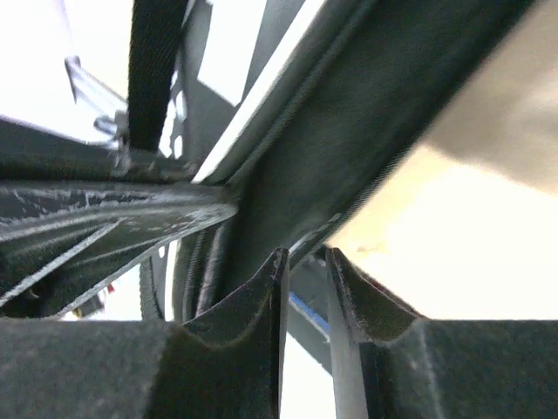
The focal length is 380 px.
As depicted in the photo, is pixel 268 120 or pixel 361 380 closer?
pixel 361 380

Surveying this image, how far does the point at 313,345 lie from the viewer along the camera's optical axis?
0.334 metres

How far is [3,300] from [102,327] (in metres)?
0.108

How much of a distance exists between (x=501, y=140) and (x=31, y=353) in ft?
0.583

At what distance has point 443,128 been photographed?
7.00 inches

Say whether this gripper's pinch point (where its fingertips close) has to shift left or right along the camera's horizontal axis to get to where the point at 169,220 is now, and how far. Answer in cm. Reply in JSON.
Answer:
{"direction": "left", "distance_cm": 4.7}

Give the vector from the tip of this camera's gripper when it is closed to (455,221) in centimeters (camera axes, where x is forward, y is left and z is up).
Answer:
(4.1, -8.1, 1.2)

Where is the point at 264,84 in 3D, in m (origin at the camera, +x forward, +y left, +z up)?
(0.094, 0.003, 0.031)

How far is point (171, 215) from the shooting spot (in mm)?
123

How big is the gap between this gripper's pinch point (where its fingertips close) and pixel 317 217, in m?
0.017

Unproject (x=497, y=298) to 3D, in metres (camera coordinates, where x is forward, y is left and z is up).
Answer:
(0.187, -0.114, -0.047)

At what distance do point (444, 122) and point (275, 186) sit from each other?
9.3 cm

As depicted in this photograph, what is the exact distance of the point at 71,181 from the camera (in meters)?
0.109

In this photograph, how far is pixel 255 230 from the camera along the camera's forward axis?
157 millimetres

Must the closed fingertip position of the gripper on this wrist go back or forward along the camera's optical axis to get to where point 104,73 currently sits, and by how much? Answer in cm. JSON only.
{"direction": "forward", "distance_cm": 38.0}

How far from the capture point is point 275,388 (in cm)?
11.4

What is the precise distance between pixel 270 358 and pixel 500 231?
0.437ft

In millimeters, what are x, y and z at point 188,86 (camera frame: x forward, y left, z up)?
(161, 37, 51)

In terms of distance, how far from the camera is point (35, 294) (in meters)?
0.135

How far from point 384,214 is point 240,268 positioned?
0.101 meters

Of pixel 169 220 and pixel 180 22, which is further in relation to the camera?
pixel 180 22

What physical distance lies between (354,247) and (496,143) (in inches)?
4.79

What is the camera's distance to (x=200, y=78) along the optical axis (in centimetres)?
15.4

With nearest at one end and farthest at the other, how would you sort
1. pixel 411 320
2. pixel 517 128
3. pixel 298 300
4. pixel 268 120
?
1. pixel 411 320
2. pixel 268 120
3. pixel 517 128
4. pixel 298 300

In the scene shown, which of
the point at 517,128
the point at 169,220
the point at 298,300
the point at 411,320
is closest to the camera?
the point at 411,320

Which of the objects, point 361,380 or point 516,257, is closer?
point 361,380

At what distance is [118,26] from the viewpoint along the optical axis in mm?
436
